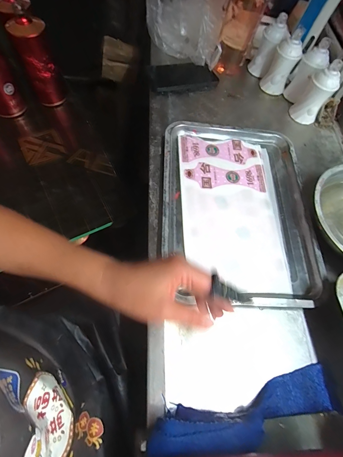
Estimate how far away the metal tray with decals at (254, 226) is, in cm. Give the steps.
Edges: (256, 129), (256, 307)
Real span ≈ 30.9 cm
Span in pixels = 307 - 129 = 178 px
Focal length ≈ 250 px
Depth = focal length × real span / span in pixels = 250 × 30.9 / 178 = 43.4 cm
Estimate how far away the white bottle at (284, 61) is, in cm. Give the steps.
Edges: (301, 27), (268, 94)
Real span ≈ 16.6 cm
Span in pixels = √((301 - 268)² + (94 - 27)²) = 75 px
Depth = focal length × real span / span in pixels = 250 × 16.6 / 75 = 55.3 cm
